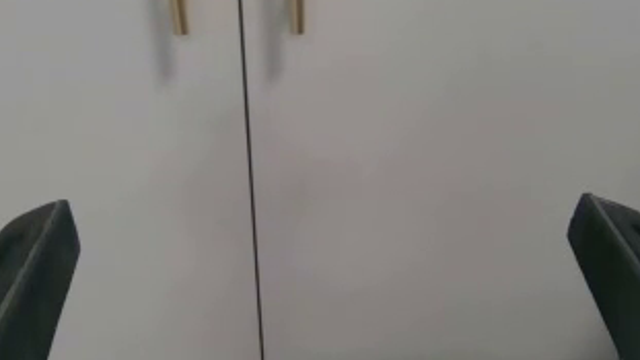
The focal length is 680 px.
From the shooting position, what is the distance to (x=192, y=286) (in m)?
0.632

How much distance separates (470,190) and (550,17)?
15.4cm

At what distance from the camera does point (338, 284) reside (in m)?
0.643

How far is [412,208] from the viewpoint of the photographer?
23.59 inches

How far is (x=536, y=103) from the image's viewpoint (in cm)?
55.2

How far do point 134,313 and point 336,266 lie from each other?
0.205 meters

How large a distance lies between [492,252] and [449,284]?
0.172 ft

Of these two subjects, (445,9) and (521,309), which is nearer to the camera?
(445,9)

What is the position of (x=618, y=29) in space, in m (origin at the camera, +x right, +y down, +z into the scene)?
(0.218, -0.109, 0.522)

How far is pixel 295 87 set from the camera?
1.731 feet

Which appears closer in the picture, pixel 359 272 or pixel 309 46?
pixel 309 46

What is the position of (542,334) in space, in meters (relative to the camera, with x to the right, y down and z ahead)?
(0.228, 0.161, 0.700)

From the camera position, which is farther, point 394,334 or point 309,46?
point 394,334

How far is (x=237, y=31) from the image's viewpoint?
0.501 meters

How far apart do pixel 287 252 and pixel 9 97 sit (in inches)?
10.52

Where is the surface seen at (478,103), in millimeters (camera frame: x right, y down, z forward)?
(122, -59, 548)

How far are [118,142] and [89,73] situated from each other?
0.062 metres

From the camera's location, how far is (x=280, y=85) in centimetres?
52.6

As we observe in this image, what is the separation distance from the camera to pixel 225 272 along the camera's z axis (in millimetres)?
625

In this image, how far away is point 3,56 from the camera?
1.628 feet
